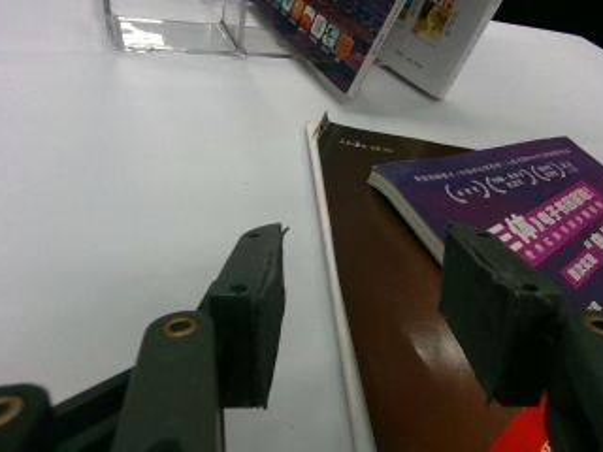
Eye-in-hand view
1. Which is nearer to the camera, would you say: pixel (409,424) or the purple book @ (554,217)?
pixel (409,424)
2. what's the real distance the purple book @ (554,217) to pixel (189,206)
19.0 centimetres
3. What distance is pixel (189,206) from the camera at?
18.0 centimetres
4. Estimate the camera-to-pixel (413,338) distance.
15.0 centimetres
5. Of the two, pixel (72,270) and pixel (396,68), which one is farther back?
pixel (396,68)
